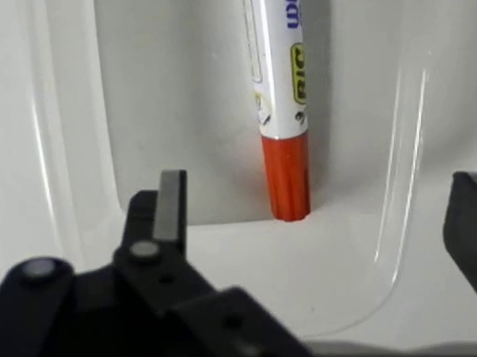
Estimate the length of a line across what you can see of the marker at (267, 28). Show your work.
True size ~ 1.9 cm
Opposite edges: (246, 31), (302, 25)
Size in pixels = sqrt((302 - 246)**2 + (31 - 25)**2) = 56 px
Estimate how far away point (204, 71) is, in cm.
24.7
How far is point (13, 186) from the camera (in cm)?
25.9
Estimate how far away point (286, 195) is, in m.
0.254
